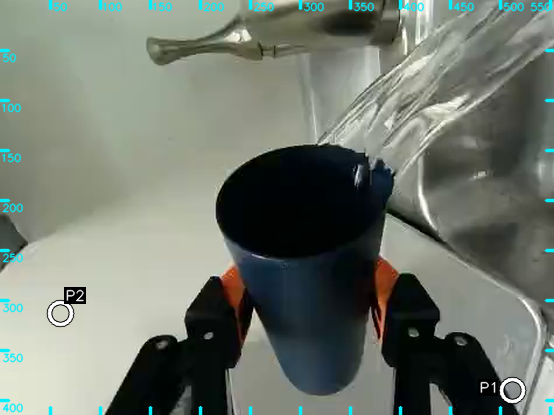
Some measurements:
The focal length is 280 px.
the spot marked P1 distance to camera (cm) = 27.3
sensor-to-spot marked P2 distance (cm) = 46.8
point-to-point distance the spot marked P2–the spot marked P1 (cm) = 63.0
